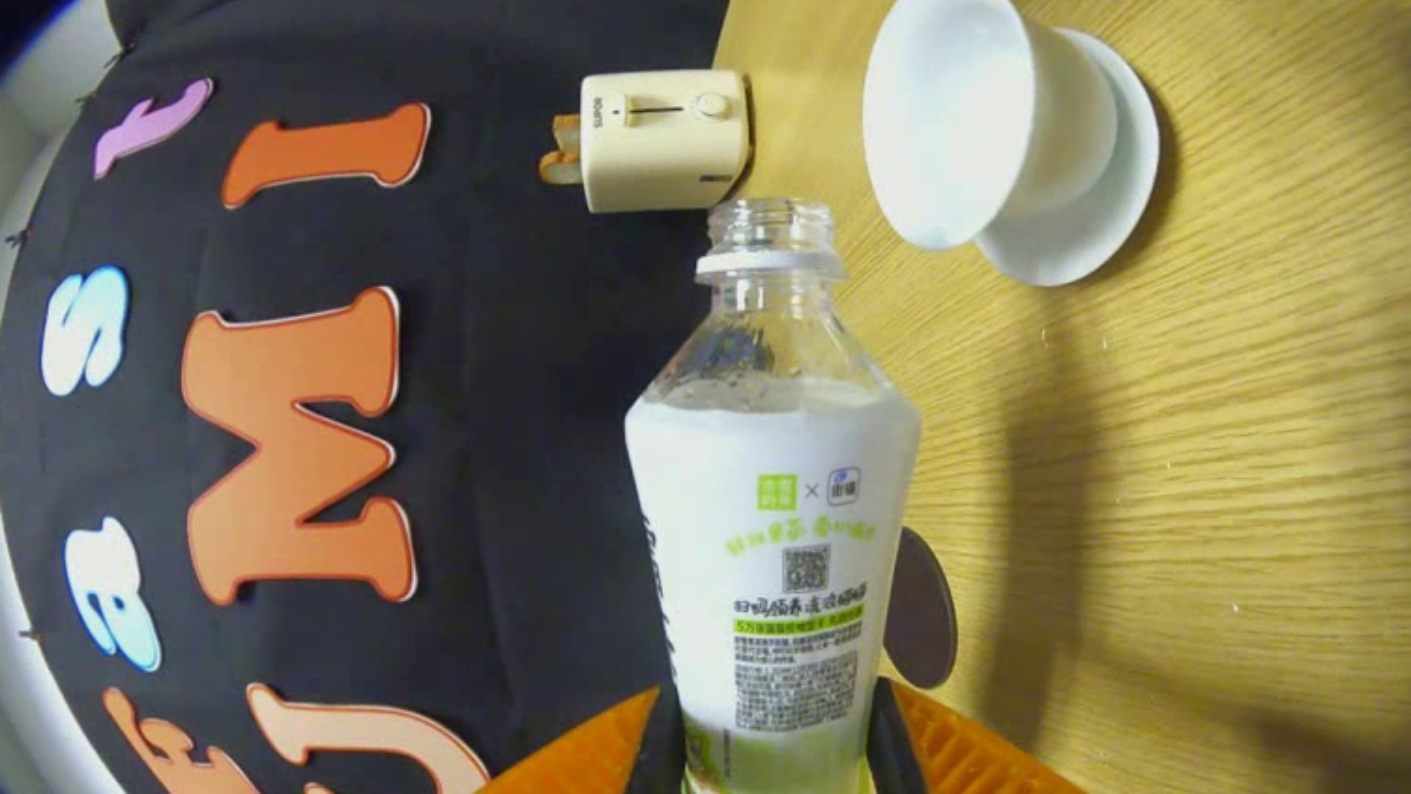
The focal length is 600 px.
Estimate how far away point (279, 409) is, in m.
0.47
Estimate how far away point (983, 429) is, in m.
0.19
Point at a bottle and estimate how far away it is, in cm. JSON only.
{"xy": [773, 426], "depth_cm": 8.6}
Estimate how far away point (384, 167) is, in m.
0.52
